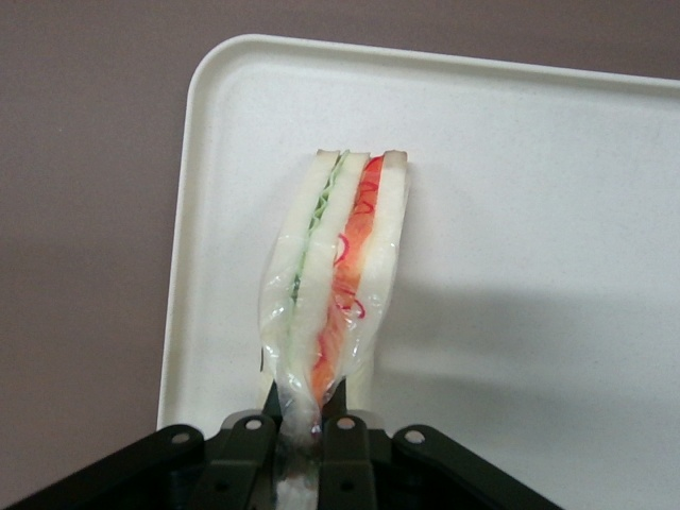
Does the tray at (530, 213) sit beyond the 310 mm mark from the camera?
No
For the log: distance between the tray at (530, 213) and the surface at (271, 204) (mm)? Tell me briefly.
~133 mm
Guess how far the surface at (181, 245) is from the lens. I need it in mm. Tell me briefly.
The depth is 221 mm.
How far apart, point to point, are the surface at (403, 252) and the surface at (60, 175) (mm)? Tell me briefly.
roughly 199 mm
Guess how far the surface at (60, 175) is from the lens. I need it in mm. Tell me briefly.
Roughly 234 mm from the viewpoint.
